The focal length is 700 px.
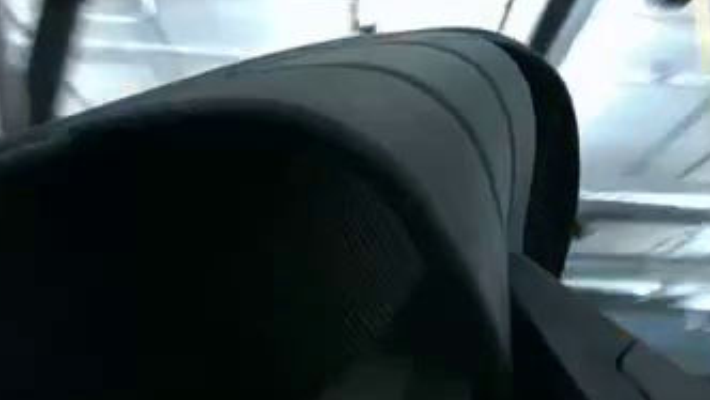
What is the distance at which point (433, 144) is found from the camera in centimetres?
9.1

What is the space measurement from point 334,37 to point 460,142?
2.96 m

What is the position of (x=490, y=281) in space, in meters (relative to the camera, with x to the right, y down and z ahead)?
(0.016, 0.010, 0.083)

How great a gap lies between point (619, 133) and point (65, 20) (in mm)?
3270

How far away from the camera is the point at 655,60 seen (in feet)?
9.60

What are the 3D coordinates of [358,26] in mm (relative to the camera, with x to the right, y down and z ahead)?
(19, -730, 2886)

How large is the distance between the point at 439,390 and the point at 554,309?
0.98 inches

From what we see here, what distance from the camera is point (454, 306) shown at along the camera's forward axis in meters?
0.08

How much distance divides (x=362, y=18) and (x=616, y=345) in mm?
2849

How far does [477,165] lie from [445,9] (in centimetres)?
275.1

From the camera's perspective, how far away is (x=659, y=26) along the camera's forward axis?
2.71 m

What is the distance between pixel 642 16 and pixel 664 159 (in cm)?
130.1

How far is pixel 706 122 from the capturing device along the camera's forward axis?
3.34 meters

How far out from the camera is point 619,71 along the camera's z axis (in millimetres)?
3014

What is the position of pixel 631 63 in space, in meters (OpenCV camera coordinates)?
(1.233, -0.608, 2.955)

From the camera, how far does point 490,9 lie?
105.90 inches

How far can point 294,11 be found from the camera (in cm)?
285.8

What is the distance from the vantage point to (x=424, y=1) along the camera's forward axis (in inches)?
106.09
